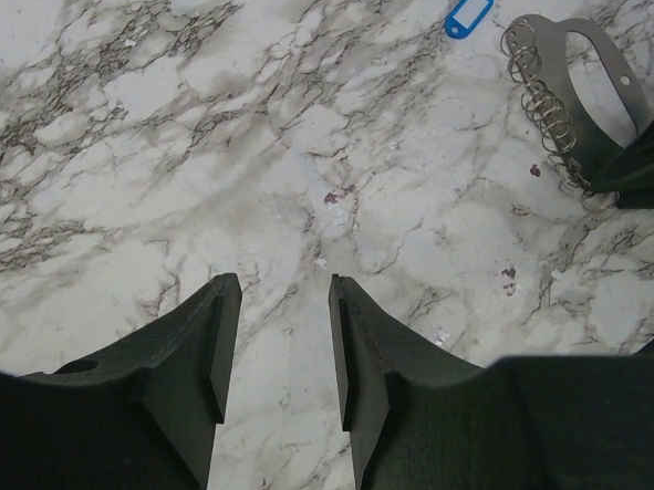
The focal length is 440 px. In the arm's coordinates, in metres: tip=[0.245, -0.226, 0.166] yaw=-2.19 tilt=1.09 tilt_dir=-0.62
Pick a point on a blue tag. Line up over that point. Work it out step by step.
Blue tag: at (468, 13)
Where the gripper would land: (292, 308)
Error right in the image: about 0.137 m
Error up in the image: about 0.224 m
Image right, in the arm's axes = (cos(yaw), sin(yaw)) = (cos(-2.19), sin(-2.19)) = (-0.580, -0.814)
Image up, in the arm's axes = (-sin(yaw), cos(yaw)) = (0.814, -0.580)
Move = error right * image right + error up * image up = 0.137 * (-0.580, -0.814) + 0.224 * (0.814, -0.580) = (0.103, -0.241) m
Target = tip + move = (0.245, -0.226) + (0.103, -0.241) = (0.348, -0.467) m
Length of the move = sqrt(0.103^2 + (-0.241)^2) = 0.262 m
Already lined up (within 0.02 m)? 0.262 >= 0.02, so no
